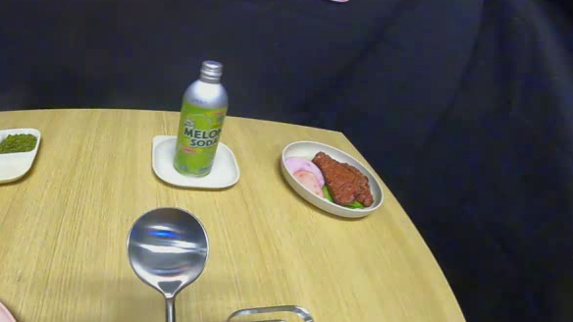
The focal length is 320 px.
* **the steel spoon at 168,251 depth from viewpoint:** 0.158 m
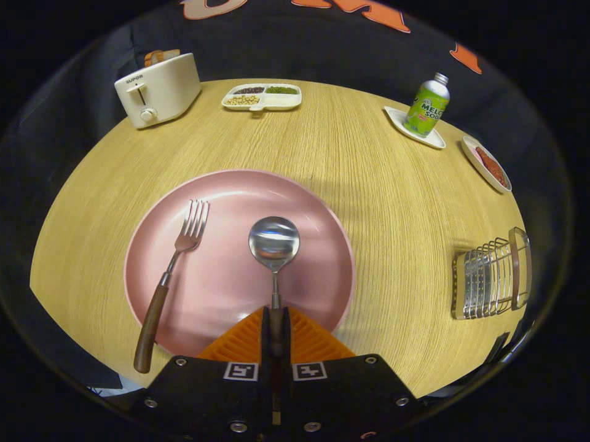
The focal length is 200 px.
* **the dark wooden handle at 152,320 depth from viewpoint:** 0.115 m
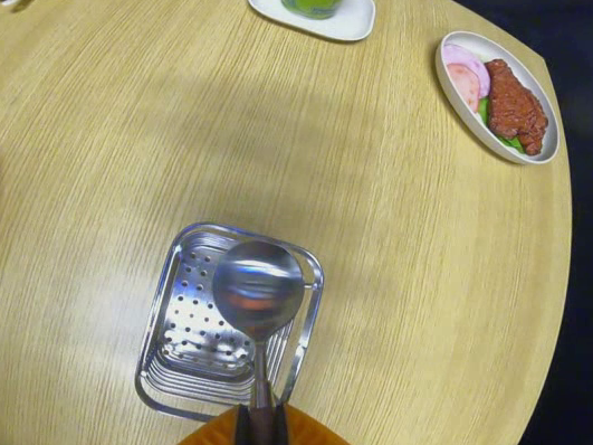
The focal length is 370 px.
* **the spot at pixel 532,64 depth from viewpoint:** 0.421 m
